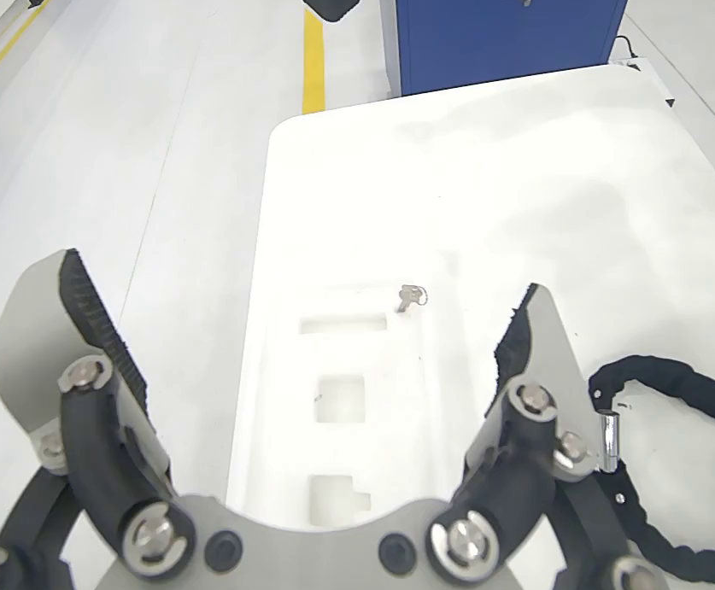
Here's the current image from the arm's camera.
The spot at column 363, row 487 — depth?
(1) 19 cm
(2) 73 cm
(3) 37 cm
(4) 143 cm
-> 3
Work out whether the spot at column 448, row 102 or the spot at column 183, row 16 is the more distant one.
(1) the spot at column 183, row 16
(2) the spot at column 448, row 102
-> 1
What's the as-the-crow-flies distance from the spot at column 528, row 151 to the spot at column 363, row 487?
(1) 48 cm
(2) 84 cm
(3) 28 cm
(4) 145 cm
-> 1
Checking: how far is the spot at column 528, row 151 from my camera right now?
(1) 13 cm
(2) 58 cm
(3) 6 cm
(4) 27 cm
-> 2
checking depth order, the spot at column 319, row 90 or the spot at column 138, row 33 nearer the camera?
(1) the spot at column 138, row 33
(2) the spot at column 319, row 90
-> 2
